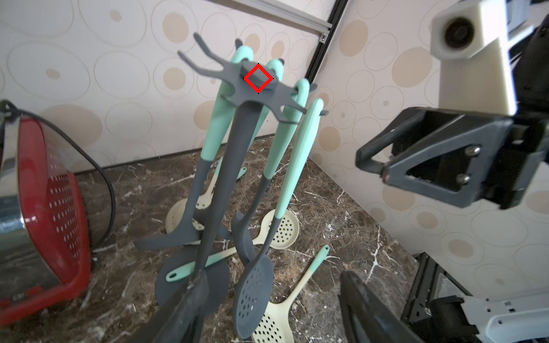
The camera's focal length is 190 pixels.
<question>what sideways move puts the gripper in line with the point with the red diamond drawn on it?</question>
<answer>Left 9mm</answer>
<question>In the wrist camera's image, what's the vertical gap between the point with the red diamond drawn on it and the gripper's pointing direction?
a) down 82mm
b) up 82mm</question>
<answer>b)</answer>
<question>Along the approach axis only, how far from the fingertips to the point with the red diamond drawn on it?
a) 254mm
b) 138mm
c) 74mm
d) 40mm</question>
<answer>c)</answer>
